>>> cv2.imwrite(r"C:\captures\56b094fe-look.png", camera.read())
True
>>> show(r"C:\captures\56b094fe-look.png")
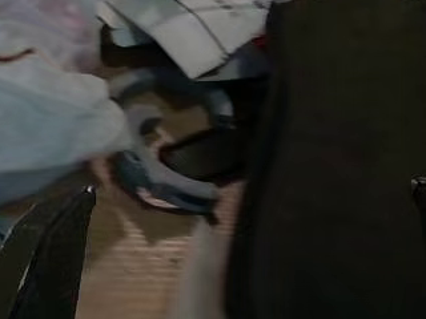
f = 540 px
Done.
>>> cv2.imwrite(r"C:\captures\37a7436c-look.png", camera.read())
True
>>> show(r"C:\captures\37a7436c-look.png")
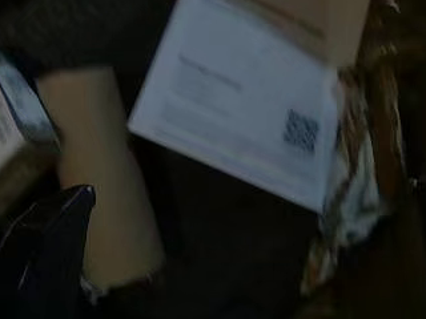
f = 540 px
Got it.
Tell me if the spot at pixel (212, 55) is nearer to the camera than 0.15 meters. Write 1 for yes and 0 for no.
0
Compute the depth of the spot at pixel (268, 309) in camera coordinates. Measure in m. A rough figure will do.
0.24 meters
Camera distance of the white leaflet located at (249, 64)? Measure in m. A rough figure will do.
0.24 meters
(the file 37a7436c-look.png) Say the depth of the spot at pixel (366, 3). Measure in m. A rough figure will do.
0.26 meters
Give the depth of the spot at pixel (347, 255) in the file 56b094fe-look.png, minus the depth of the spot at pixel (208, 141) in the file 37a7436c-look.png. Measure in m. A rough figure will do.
-0.06 meters
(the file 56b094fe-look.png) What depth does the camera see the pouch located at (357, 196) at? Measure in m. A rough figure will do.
0.18 meters
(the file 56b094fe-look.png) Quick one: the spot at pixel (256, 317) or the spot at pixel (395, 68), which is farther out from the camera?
the spot at pixel (395, 68)
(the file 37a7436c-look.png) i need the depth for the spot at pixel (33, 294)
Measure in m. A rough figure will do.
0.08 meters
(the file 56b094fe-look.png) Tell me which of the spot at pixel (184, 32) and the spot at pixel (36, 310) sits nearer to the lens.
the spot at pixel (36, 310)
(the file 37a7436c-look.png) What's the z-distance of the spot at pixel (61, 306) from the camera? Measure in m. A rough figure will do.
0.09 meters
